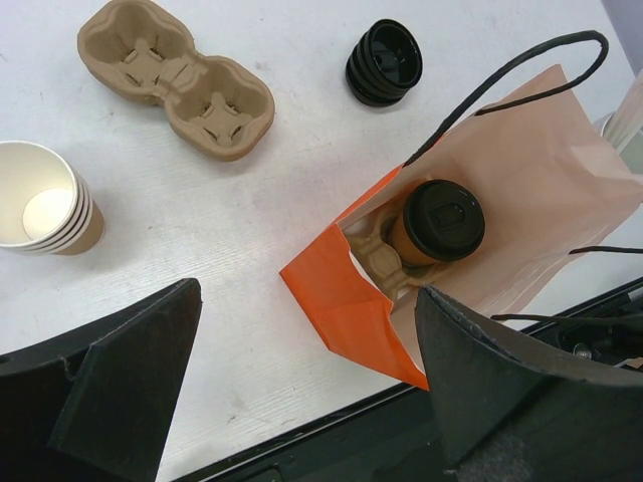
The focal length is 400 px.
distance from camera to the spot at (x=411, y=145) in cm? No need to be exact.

Around 54 cm.

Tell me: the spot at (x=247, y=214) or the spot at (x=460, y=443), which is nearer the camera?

The spot at (x=460, y=443).

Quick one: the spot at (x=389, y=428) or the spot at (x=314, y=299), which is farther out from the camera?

The spot at (x=389, y=428).

